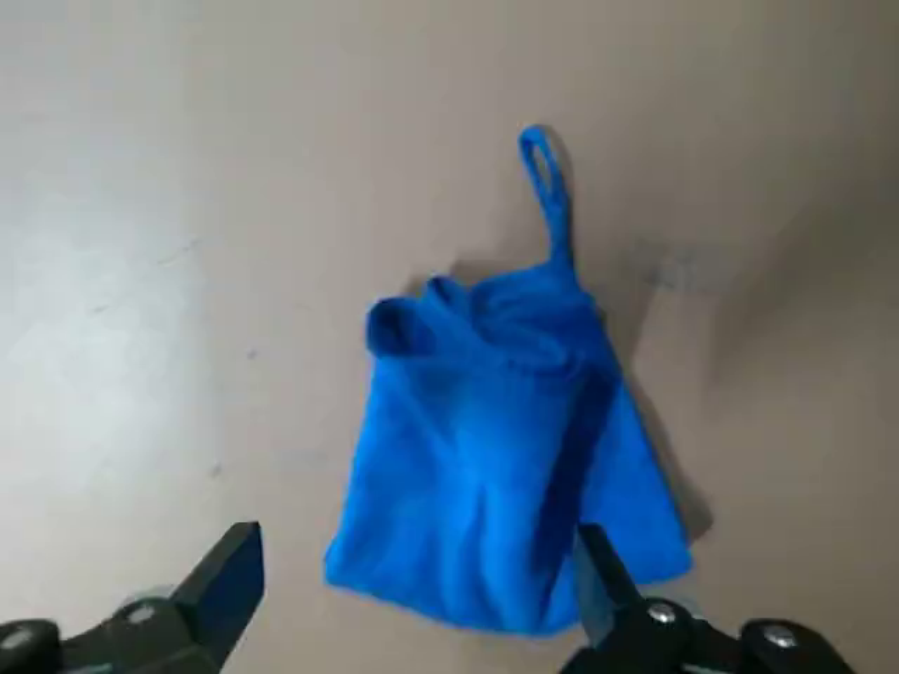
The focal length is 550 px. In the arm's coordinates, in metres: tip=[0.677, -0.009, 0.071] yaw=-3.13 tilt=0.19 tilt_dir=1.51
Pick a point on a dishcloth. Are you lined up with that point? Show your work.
Dishcloth: pixel (490, 464)
Going straight down, the gripper lands at: (430, 442)
Error right in the image ≈ 0.022 m
Error up in the image ≈ -0.005 m
Image right, in the arm's axes = (cos(yaw), sin(yaw)) = (cos(-3.13), sin(-3.13)) = (-1.000, -0.012)
Image up, in the arm's axes = (-sin(yaw), cos(yaw)) = (0.012, -1.000)
Move = error right × image right + error up × image up = 0.022 × (-1.000, -0.012) + (-0.005) × (0.012, -1.000) = (-0.022, 0.005) m
New position = tip + move = (0.677, -0.009) + (-0.022, 0.005) = (0.655, -0.004) m
Distance to move = √((-0.022)² + 0.005²) = 0.023 m
Lined up (within 0.02 m)? 0.023 ≥ 0.02, so no
